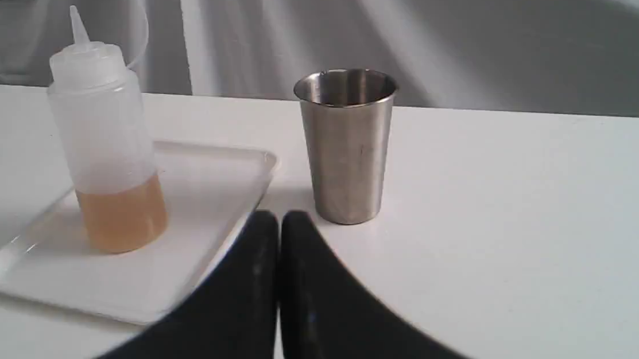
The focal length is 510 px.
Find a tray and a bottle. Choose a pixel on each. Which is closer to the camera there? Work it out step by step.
Tray: at (47, 269), depth ~ 43.2 cm
Bottle: at (93, 93), depth ~ 39.1 cm
Compare the depths: 39.1 < 43.2
Answer: bottle
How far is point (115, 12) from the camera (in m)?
1.379
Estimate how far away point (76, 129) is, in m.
0.401
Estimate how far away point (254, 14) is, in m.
1.297
